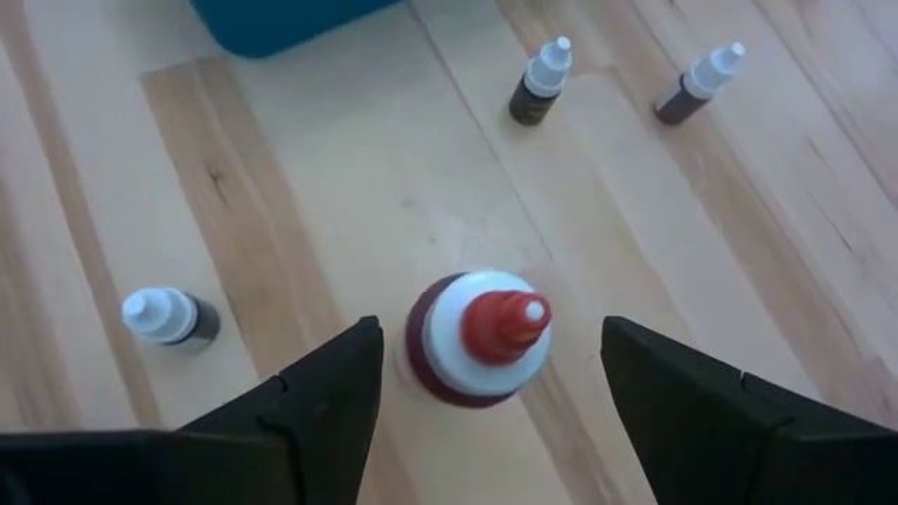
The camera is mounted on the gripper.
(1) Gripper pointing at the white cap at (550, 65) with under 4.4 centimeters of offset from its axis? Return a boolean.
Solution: false
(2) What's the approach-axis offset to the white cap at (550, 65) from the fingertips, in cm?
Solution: Close to 10.9 centimeters.
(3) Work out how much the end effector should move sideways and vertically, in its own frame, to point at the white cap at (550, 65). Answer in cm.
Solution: Go 3.1 centimeters right and 6.3 centimeters up.
